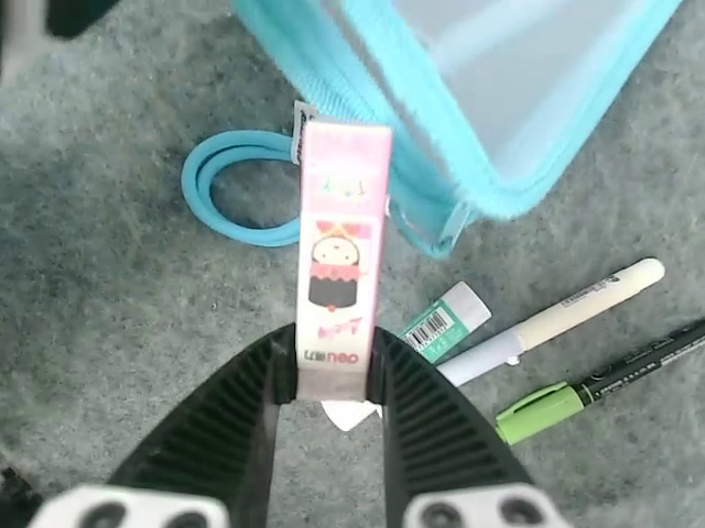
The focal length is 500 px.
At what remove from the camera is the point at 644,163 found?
0.220 metres

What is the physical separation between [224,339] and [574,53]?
193 millimetres

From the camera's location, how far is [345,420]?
21.7 cm

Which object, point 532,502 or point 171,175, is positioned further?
point 171,175

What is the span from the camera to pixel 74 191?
0.205 meters

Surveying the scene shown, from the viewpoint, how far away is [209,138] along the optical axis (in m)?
0.205

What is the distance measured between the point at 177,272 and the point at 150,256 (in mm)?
13

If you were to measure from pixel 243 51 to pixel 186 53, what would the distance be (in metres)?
0.023

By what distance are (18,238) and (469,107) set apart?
19.6 centimetres

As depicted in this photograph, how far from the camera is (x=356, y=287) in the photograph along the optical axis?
11.4 centimetres

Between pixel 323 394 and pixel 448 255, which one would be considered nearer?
pixel 323 394

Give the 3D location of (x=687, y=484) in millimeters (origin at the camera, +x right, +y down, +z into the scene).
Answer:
(163, 111, 249)

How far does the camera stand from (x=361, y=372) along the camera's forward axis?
0.122 m

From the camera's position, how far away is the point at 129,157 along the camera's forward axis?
20.4cm

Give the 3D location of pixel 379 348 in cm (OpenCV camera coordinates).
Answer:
(0.4, 2.1, 12.4)

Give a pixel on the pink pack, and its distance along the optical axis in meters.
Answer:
(342,253), 0.111 meters

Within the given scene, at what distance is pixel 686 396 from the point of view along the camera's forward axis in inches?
9.47

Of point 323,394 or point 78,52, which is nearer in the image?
point 323,394
